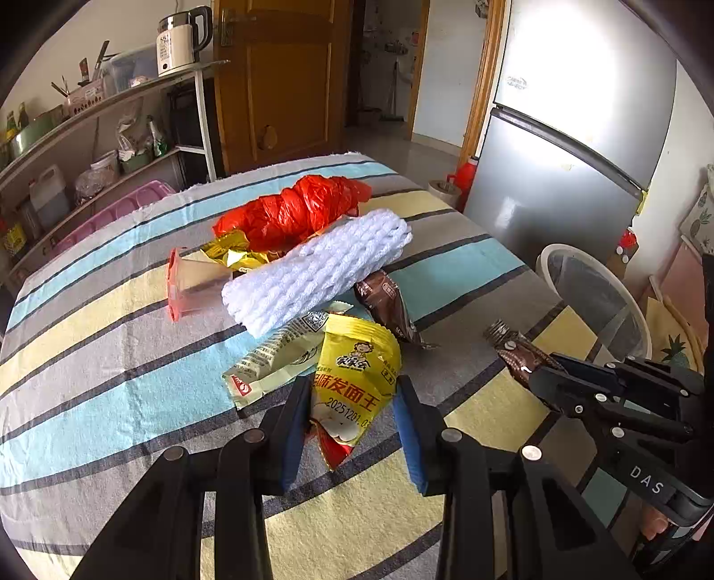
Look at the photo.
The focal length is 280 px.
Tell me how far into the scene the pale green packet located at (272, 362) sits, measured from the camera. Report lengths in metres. The camera is 0.126 m from the pale green packet located at (272, 362).
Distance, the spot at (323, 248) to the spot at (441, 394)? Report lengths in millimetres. Close to 105 mm.
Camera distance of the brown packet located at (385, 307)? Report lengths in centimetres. 15.9 cm from the camera.
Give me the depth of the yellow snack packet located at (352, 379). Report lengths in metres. The camera is 0.106 m from the yellow snack packet located at (352, 379).
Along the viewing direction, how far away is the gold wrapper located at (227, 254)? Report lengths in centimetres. Around 15.2 cm.
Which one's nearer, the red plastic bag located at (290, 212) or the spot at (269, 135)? The red plastic bag located at (290, 212) is nearer.
